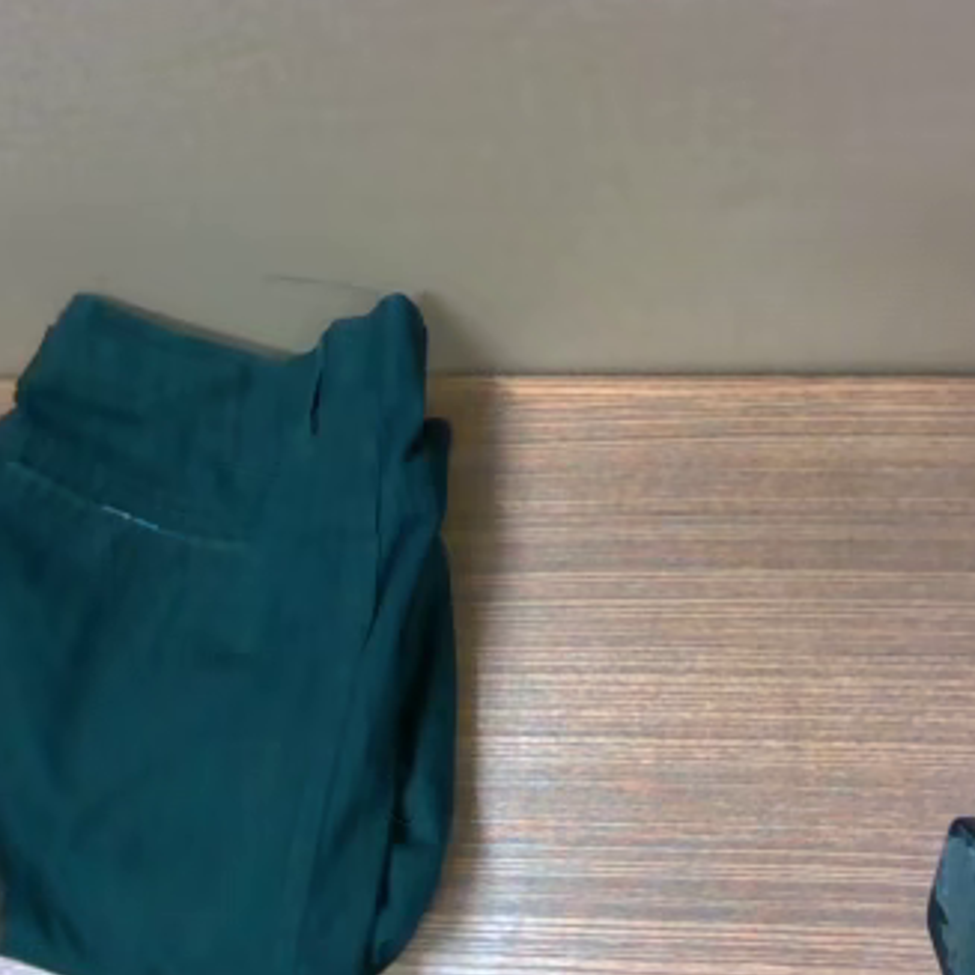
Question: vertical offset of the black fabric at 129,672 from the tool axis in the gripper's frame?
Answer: down by 6.2 inches

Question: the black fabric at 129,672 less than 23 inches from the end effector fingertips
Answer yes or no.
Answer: yes

